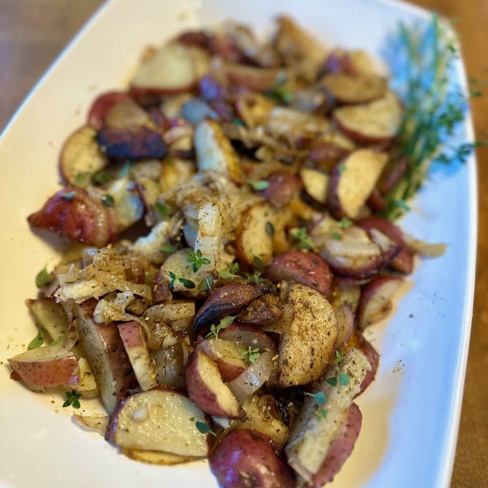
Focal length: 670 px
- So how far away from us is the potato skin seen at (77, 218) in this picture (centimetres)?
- 30.7 centimetres
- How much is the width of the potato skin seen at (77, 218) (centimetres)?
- 2.4 centimetres
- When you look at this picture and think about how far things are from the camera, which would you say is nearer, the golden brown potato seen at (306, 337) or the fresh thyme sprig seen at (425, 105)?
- The golden brown potato
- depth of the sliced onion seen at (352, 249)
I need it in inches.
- 12.2 inches
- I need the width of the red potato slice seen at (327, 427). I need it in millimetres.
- 22 millimetres
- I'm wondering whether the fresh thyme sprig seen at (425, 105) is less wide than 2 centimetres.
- No
